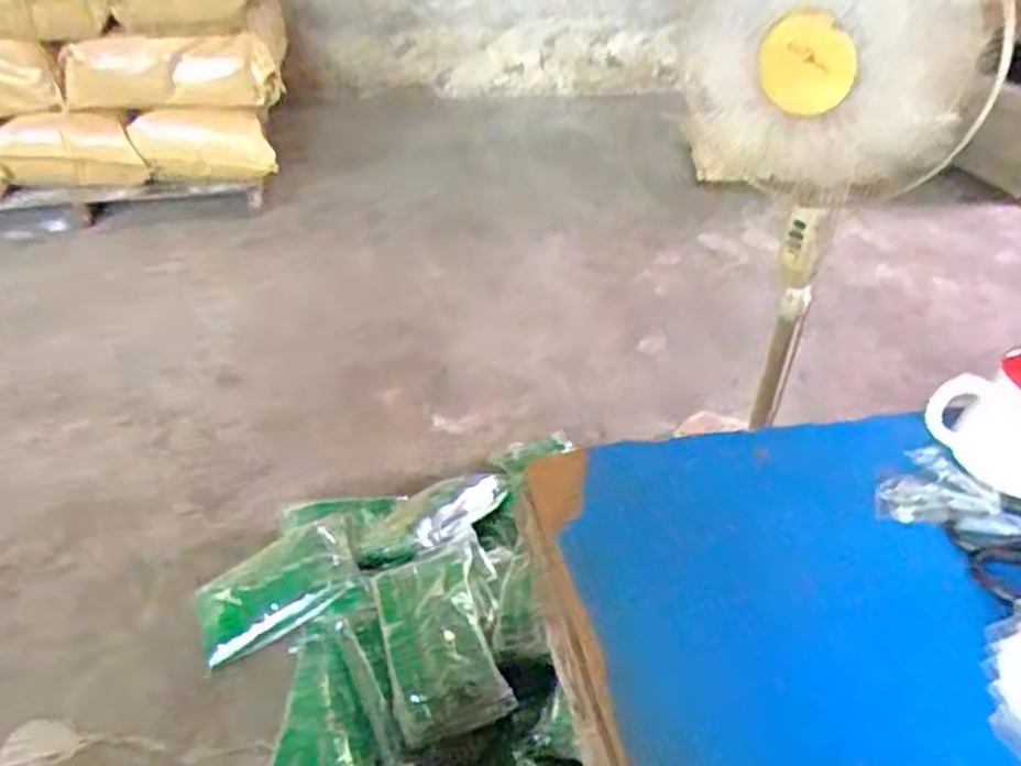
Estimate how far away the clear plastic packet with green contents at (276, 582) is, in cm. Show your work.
Edge pixels: (201, 634), (350, 544)
True span ≈ 29.2 cm
Span in the image = √((350 - 201)² + (634 - 544)²) = 174 px
Focal length ≈ 820 px
Depth = focal length × true span / span in the image = 820 × 29.2 / 174 = 137.6 cm
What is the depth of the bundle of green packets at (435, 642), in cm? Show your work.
Edge pixels: (425, 554), (457, 736)
True span ≈ 27.2 cm
Span in the image = √((457 - 425)² + (736 - 554)²) = 185 px
Depth = focal length × true span / span in the image = 820 × 27.2 / 185 = 120.6 cm
